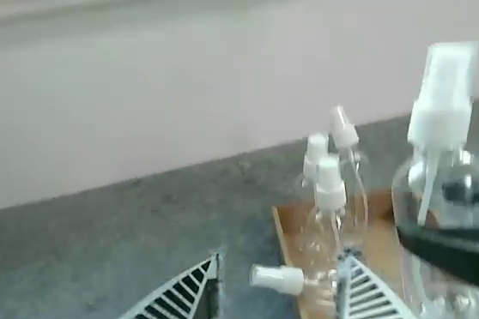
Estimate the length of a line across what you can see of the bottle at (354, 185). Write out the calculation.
Real span ≈ 12.9 cm
Edges: (344, 112), (362, 239)
Apparent span = √((362 − 344)² + (239 − 112)²) = 128 px
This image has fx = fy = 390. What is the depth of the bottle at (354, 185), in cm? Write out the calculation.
Distance = focal length × real span ÷ apparent span = 390 × 12.9 ÷ 128 = 39.3 cm
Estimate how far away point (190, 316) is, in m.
0.104
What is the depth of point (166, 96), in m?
0.485
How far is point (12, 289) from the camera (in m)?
0.401
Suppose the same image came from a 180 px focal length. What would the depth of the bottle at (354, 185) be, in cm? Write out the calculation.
Distance = focal length × real span ÷ apparent span = 180 × 12.9 ÷ 128 = 18.1 cm
